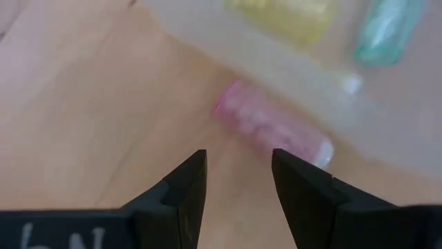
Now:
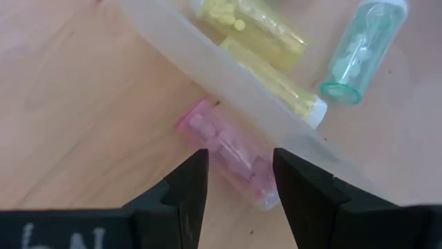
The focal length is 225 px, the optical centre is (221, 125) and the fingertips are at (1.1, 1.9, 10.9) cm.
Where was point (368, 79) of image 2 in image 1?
[406, 36]
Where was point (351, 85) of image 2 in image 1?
[388, 43]
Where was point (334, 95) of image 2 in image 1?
[370, 58]
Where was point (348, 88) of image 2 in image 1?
[384, 49]
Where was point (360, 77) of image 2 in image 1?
[397, 34]
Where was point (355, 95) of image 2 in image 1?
[392, 56]
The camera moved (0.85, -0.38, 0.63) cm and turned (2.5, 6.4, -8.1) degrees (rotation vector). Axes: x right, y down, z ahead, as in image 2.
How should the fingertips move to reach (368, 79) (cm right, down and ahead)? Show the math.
Same point in image 1: (406, 36)
Lens distortion: small
Without the rotation = (406, 36) rotated by (-2.5, -6.4, 8.1) degrees = (374, 76)
Disparity in x = 374 - 368 = 6 px, too small to triangulate
Estimated depth ~ 13.0 cm
Right of the camera = (x - centre x) * depth / focal length = (368 - 221) * 13.0 / 225 = 8.5 cm
Down from the camera = (y - centre y) * depth / focal length = (79 - 125) * 13.0 / 225 = -2.7 cm
Offset = (right, down, depth) - fingertips = (8.5, -2.7, 13.0) - (1.1, 1.9, 10.9) = (7.4, -4.6, 2.1) cm
Between the fingers? no
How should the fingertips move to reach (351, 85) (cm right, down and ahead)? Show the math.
Same point in image 1: (388, 43)
Lens distortion: small
Without the rotation = (388, 43) rotated by (-2.5, -6.4, 8.1) degrees = (358, 80)
Disparity in x = 358 - 351 = 7 px, too small to triangulate
Estimated depth ~ 12.7 cm
Right of the camera ~ 7.5 cm
Down from the camera ~ -2.3 cm
Offset = (right, down, depth) - fingertips = (7.5, -2.3, 12.7) - (1.1, 1.9, 10.9) = (6.4, -4.2, 1.8) cm
Between the fingers? no
